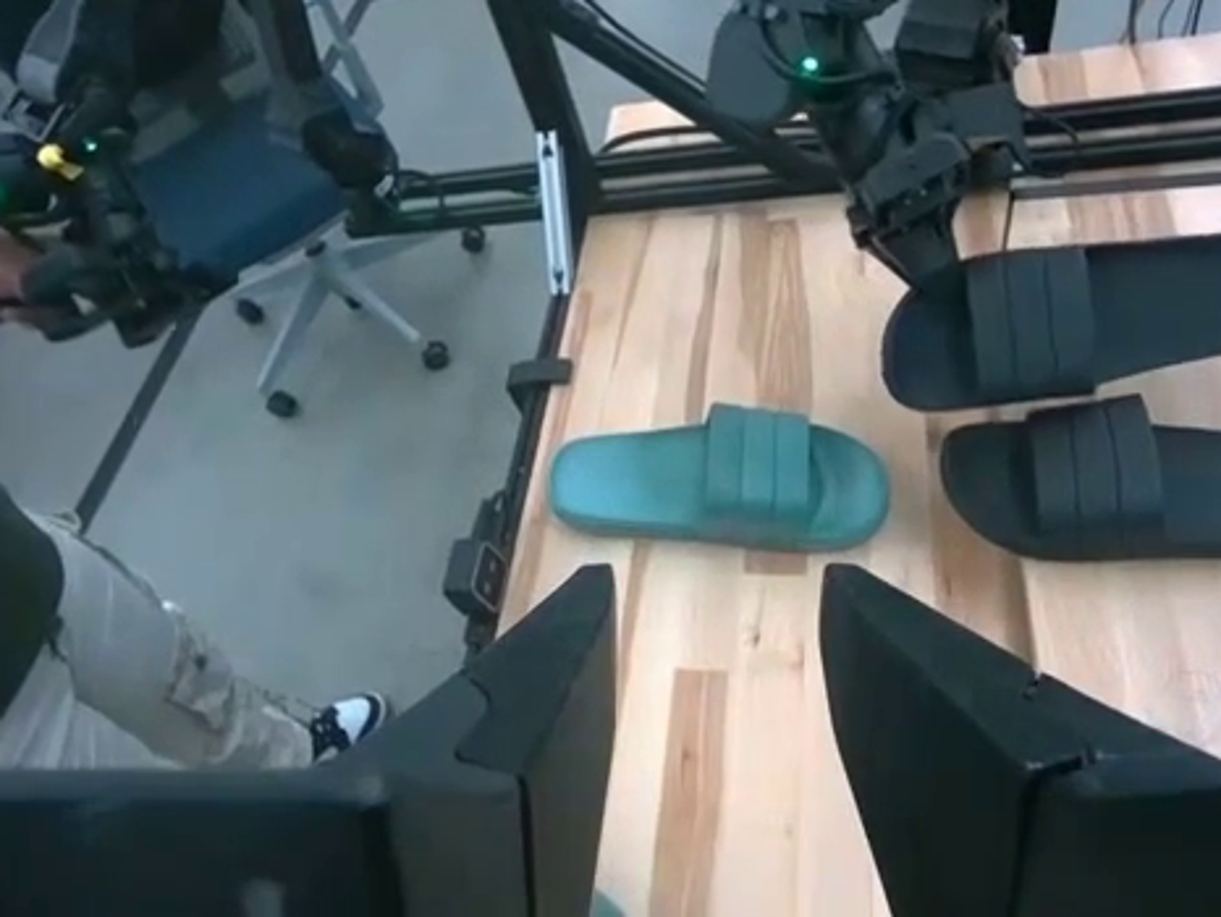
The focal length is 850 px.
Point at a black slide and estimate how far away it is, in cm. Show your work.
Position in the image: (1083, 483)
Opposite edges: (1161, 427), (1163, 556)
Size in pixels = √((1163 - 1161)² + (556 - 427)²) = 129 px
Actual size ≈ 8.5 cm
Depth = focal length · actual size / size in pixels = 850 · 8.5 / 129 = 56.0 cm
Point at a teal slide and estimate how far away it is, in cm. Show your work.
Position in the image: (769, 483)
Opposite edges: (557, 460), (889, 489)
Size in pixels = √((889 - 557)² + (489 - 460)²) = 333 px
Actual size ≈ 25.5 cm
Depth = focal length · actual size / size in pixels = 850 · 25.5 / 333 = 65.1 cm
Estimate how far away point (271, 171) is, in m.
1.756
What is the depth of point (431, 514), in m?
1.823
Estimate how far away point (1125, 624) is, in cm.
54.9
